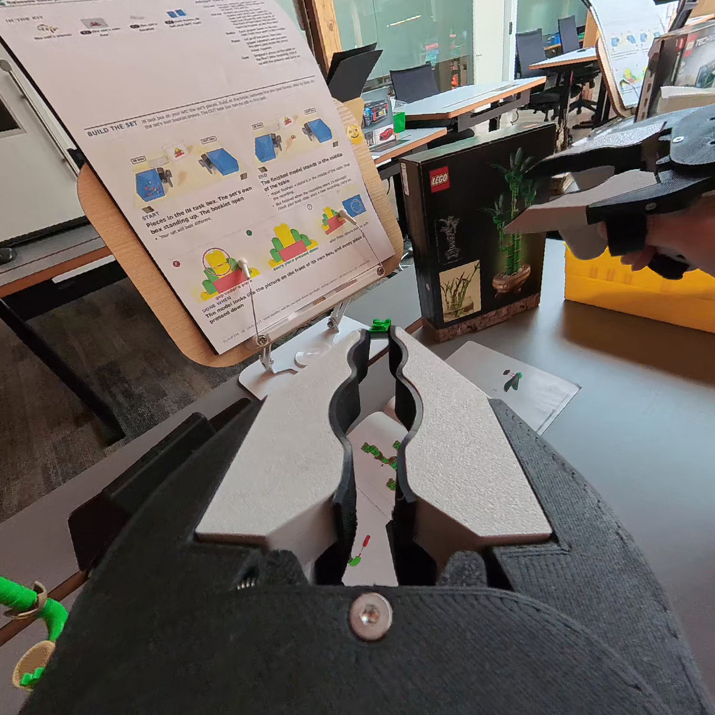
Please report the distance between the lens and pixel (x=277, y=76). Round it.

That's 0.43 metres.

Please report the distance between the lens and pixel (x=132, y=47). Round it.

That's 0.38 metres.

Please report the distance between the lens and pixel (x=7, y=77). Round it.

That's 3.10 metres.

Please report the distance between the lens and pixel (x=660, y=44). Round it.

That's 0.83 metres.

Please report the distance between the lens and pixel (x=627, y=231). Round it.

That's 0.25 metres.

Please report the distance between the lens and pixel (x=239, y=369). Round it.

That's 1.90 metres.

